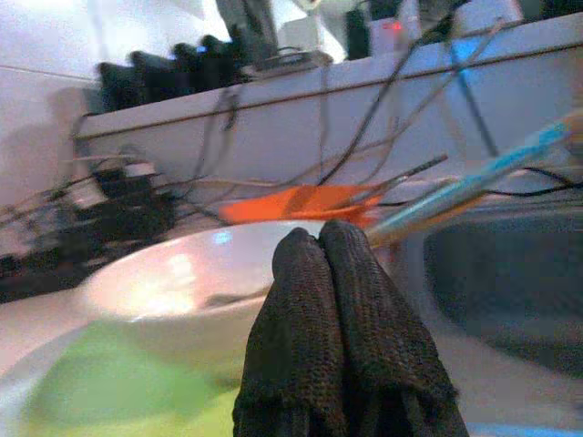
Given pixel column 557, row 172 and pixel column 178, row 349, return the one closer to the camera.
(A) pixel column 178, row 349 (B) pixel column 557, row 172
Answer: (A) pixel column 178, row 349
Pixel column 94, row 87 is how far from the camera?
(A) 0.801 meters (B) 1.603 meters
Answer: (A) 0.801 meters
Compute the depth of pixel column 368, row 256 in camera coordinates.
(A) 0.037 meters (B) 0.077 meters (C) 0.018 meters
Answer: (B) 0.077 meters
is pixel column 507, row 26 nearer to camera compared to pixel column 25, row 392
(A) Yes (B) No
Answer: (B) No
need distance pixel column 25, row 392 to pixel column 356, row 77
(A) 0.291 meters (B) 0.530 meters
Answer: (B) 0.530 meters
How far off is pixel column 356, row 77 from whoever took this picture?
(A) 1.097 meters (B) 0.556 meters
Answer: (B) 0.556 meters
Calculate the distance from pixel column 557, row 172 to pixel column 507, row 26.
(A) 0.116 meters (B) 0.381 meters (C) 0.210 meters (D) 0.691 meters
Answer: (C) 0.210 meters
